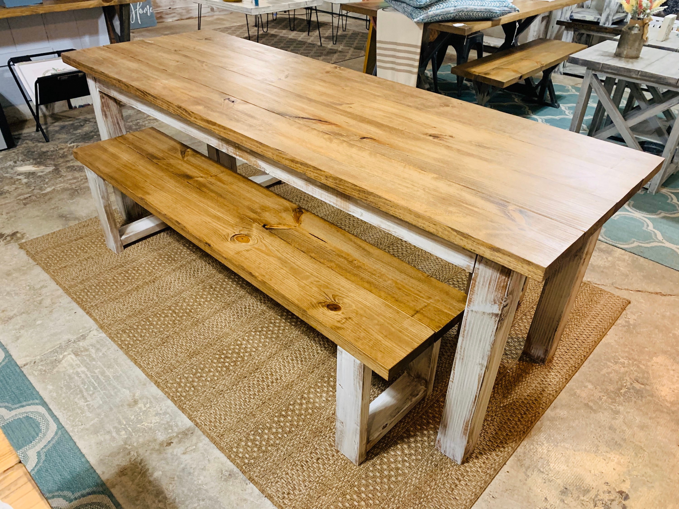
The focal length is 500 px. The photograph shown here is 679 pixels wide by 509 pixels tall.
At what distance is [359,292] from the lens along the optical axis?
1369 mm

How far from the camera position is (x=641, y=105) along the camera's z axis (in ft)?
10.9

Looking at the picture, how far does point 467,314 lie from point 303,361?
0.78 metres

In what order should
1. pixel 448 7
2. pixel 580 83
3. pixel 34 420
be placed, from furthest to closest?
pixel 580 83 > pixel 448 7 > pixel 34 420

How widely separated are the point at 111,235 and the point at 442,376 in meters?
1.60

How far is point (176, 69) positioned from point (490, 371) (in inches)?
65.8

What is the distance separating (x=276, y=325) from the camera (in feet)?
6.52

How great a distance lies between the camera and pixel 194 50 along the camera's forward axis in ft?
7.57

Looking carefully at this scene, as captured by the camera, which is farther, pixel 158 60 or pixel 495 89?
pixel 495 89

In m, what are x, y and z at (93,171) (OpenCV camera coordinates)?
(-1.01, -0.34, 2.06)

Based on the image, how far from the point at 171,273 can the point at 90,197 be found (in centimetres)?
99

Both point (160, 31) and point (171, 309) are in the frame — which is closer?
point (171, 309)

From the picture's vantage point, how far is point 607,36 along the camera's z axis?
472 centimetres

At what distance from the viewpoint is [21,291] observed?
7.06 feet

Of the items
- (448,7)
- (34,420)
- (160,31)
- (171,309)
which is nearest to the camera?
(34,420)

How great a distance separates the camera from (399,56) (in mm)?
3387

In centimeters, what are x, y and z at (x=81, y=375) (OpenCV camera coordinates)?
(-91, 43, 178)

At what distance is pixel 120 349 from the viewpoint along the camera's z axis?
1.88 m

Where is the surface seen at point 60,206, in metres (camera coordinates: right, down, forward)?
(-1.53, -0.27, 2.76)

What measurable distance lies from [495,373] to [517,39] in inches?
195

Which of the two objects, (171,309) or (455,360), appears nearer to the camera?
(455,360)

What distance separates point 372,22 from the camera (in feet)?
11.8

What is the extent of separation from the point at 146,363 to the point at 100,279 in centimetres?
61
